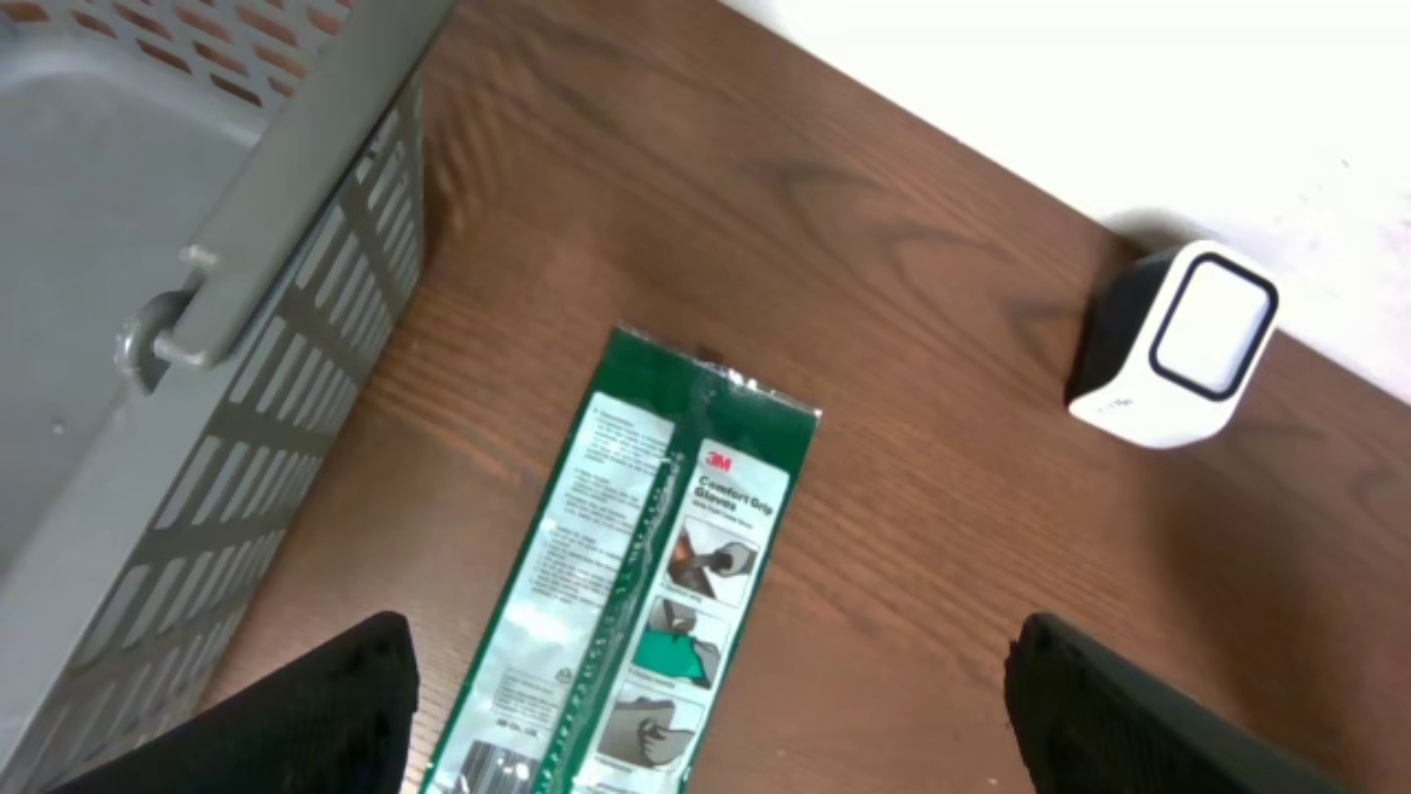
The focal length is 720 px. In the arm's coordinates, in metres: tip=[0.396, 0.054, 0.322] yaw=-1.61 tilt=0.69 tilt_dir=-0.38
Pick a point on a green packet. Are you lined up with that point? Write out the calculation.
Green packet: pixel (609, 642)
Where the gripper would land, going straight down: (549, 561)
Error right in the image ≈ 0.035 m
Error up in the image ≈ -0.044 m
Image right, in the arm's axes = (cos(yaw), sin(yaw)) = (cos(-1.61), sin(-1.61)) = (-0.039, -0.999)
Image up, in the arm's axes = (-sin(yaw), cos(yaw)) = (0.999, -0.039)
Move = error right × image right + error up × image up = 0.035 × (-0.039, -0.999) + (-0.044) × (0.999, -0.039) = (-0.045, -0.033) m
Target = tip + move = (0.396, 0.054) + (-0.045, -0.033) = (0.351, 0.021) m
Length of the move = √((-0.045)² + (-0.033)²) = 0.056 m
Lined up (within 0.02 m)? 0.056 ≥ 0.02, so no
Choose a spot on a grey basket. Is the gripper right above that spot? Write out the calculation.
Grey basket: pixel (212, 117)
Where the gripper would land, going straight down: (549, 561)
Error right in the image ≈ -0.187 m
Error up in the image ≈ 0.226 m
Image right, in the arm's axes = (cos(yaw), sin(yaw)) = (cos(-1.61), sin(-1.61)) = (-0.039, -0.999)
Image up, in the arm's axes = (-sin(yaw), cos(yaw)) = (0.999, -0.039)
Move = error right × image right + error up × image up = -0.187 × (-0.039, -0.999) + 0.226 × (0.999, -0.039) = (0.233, 0.178) m
Target = tip + move = (0.396, 0.054) + (0.233, 0.178) = (0.629, 0.232) m
Length of the move = √(0.233² + 0.178²) = 0.293 m
Lined up (within 0.02 m)? 0.293 ≥ 0.02, so no
